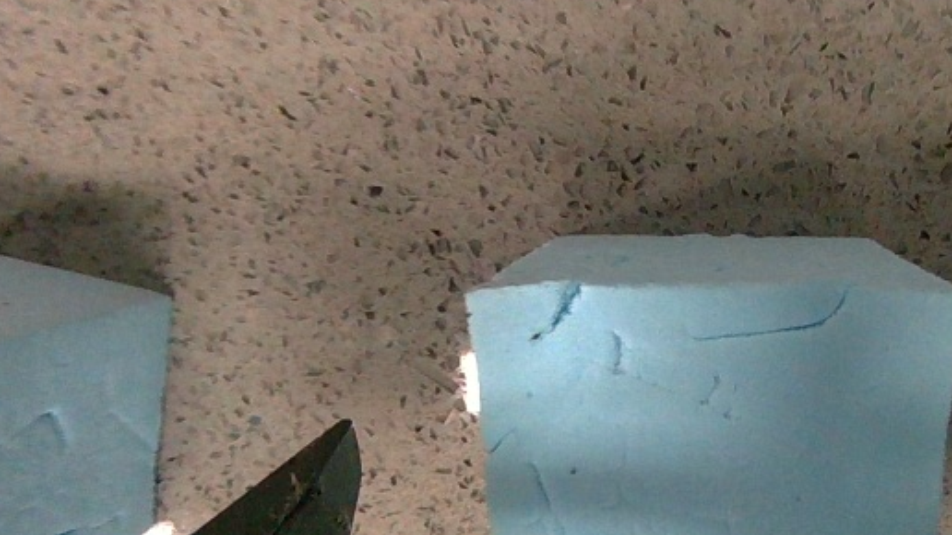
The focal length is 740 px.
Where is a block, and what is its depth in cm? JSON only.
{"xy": [718, 410], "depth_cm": 8.3}
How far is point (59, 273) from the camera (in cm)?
16.3
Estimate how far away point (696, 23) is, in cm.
13.4
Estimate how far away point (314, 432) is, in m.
0.162
